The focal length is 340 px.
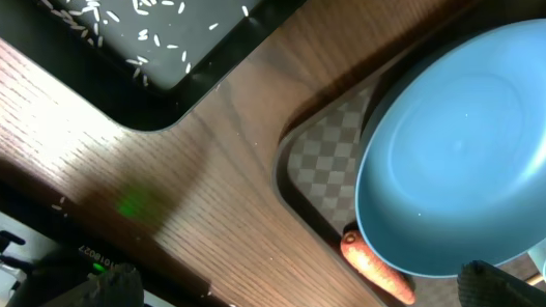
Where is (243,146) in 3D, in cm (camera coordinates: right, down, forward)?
(-2.0, -0.5, 24.4)

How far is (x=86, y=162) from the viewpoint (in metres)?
0.235

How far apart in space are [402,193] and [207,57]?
0.606ft

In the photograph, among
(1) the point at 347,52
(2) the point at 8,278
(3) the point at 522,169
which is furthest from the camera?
(3) the point at 522,169

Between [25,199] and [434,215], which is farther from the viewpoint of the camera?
[434,215]

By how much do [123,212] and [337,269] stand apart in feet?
0.645

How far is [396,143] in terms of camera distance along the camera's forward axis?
0.249m

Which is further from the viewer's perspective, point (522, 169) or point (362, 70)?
point (522, 169)

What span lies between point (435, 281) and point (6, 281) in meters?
0.376

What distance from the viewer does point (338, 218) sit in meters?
0.286

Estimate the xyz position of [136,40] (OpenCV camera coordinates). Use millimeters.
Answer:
(-78, -64, 199)

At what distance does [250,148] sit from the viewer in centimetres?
24.6

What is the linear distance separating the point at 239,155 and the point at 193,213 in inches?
2.46

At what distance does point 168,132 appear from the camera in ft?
0.761

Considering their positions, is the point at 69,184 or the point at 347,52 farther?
the point at 69,184

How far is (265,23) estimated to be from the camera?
195 millimetres

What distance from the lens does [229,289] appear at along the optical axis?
31.4 centimetres

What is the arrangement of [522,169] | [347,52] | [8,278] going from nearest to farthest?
1. [347,52]
2. [8,278]
3. [522,169]

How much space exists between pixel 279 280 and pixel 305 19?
0.231 meters

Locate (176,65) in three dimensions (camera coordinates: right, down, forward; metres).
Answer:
(-0.058, -0.053, 0.208)

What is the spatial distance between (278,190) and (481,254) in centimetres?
17.9

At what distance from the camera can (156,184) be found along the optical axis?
0.250m

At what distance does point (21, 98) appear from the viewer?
0.690 ft
